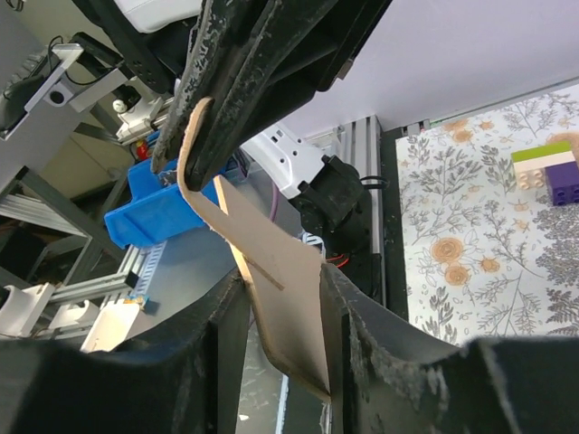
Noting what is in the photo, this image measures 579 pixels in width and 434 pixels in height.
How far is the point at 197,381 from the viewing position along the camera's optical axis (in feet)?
0.222

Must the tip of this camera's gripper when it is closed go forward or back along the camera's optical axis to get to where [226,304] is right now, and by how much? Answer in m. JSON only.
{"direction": "back", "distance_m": 0.049}

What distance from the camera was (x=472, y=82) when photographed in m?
0.702

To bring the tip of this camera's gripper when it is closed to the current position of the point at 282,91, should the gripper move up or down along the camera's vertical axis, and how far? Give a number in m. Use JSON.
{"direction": "up", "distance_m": 0.069}

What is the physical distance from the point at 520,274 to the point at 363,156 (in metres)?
0.346

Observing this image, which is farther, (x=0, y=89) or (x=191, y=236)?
(x=0, y=89)

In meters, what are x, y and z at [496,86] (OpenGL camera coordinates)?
(0.370, 0.234, -0.701)

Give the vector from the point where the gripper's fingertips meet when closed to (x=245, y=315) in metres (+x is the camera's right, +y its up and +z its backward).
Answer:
(-0.013, -0.014, 0.015)

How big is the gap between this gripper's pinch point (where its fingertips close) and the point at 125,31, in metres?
0.371

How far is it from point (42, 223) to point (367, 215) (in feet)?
7.328

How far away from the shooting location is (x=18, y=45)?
86.84 inches

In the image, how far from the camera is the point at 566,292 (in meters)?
0.407

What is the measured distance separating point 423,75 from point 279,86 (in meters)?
0.639

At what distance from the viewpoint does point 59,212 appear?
2.122 metres

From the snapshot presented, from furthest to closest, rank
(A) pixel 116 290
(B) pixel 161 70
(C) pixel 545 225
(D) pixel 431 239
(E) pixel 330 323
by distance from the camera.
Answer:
(A) pixel 116 290 > (D) pixel 431 239 > (C) pixel 545 225 > (B) pixel 161 70 > (E) pixel 330 323

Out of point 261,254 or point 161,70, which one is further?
point 161,70

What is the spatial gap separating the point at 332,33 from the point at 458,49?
622mm

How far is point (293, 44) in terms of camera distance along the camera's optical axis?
0.112 meters

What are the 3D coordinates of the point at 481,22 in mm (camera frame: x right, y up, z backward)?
(307, 312, -626)

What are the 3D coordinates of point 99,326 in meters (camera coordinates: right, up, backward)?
(-0.320, -0.185, -0.648)

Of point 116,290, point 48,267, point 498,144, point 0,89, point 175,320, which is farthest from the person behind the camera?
point 48,267

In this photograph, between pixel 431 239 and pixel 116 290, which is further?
pixel 116 290

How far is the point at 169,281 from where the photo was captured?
0.743 m

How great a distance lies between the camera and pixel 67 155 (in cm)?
295.2

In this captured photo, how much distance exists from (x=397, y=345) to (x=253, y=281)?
68 mm

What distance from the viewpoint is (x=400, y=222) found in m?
0.572

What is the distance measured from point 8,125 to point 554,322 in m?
0.727
